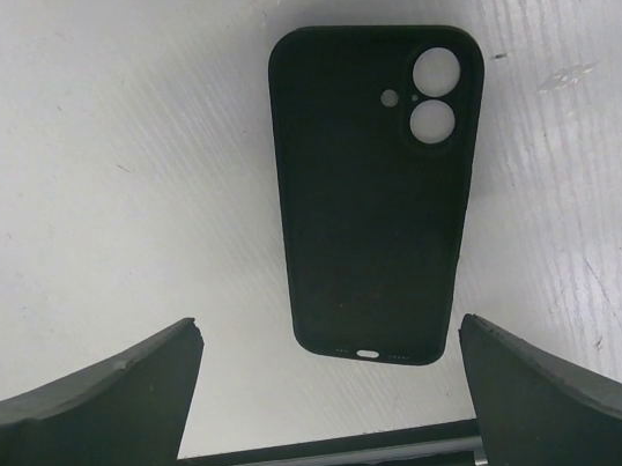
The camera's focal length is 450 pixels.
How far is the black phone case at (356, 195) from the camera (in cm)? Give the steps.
True span ≈ 7.7 cm
Edge pixels: (280, 195), (467, 195)
Span in pixels = 467 − 280 = 187 px
Depth = focal length × true span / span in pixels = 450 × 7.7 / 187 = 18.5 cm
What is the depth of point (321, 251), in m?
0.204
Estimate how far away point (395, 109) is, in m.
0.166
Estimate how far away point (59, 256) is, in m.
0.241
